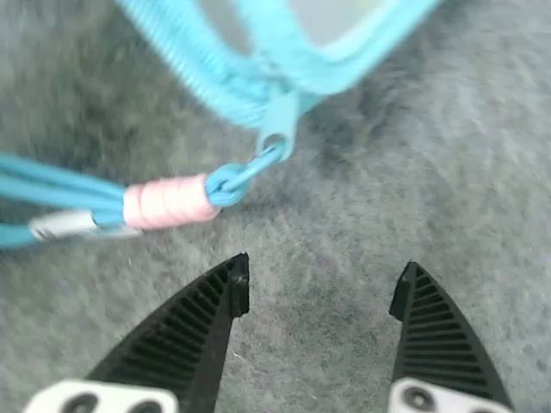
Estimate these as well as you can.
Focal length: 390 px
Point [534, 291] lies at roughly 195mm from the camera.
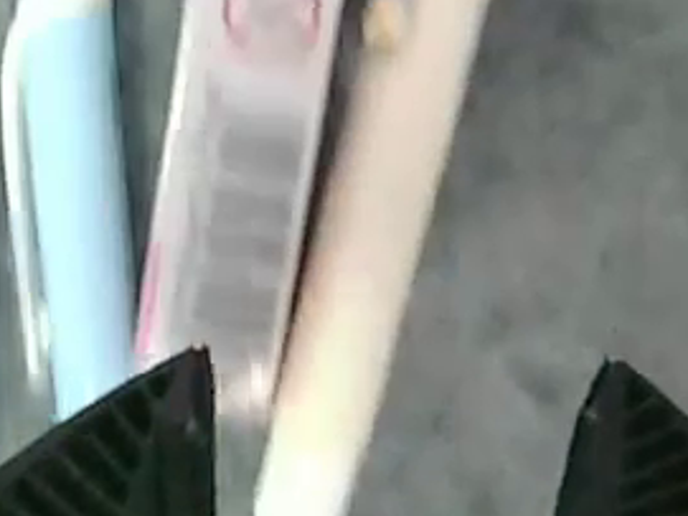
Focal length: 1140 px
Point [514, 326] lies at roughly 149mm from the camera.
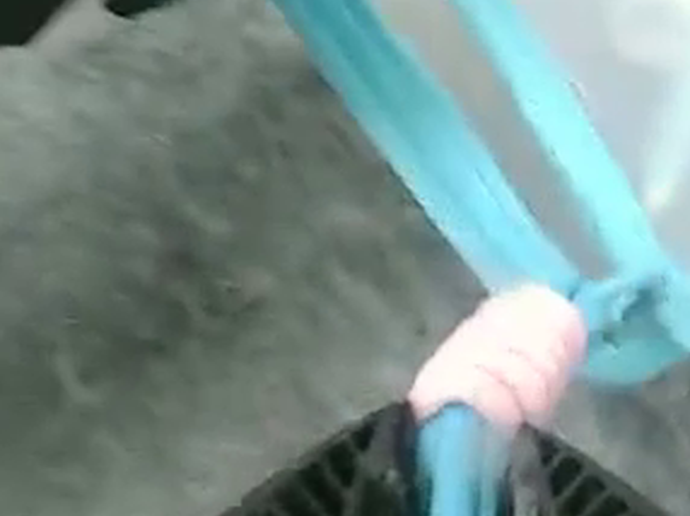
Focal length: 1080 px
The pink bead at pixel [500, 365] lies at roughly 143mm from the camera.
